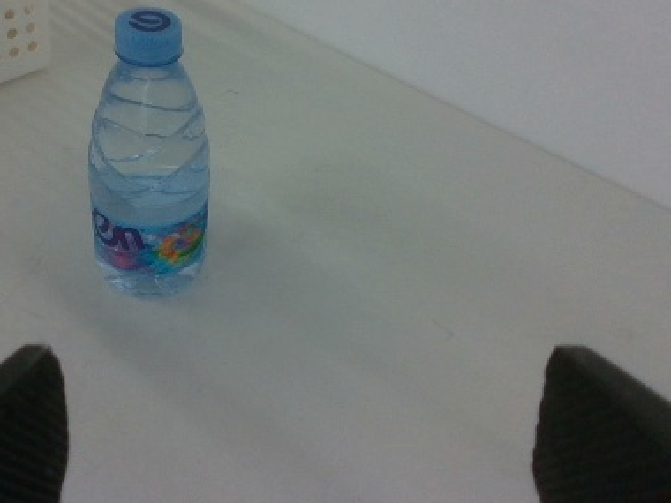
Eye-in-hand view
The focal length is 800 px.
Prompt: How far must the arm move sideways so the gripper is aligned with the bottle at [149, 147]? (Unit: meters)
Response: My estimate is 0.063 m to the left.

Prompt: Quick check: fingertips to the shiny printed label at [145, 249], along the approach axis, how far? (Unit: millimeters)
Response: Still 288 mm.

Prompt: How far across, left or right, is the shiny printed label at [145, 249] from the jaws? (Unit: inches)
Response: Probably 2.7 in to the left.

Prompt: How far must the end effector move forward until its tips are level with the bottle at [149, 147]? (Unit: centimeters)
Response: 27.5 cm more.

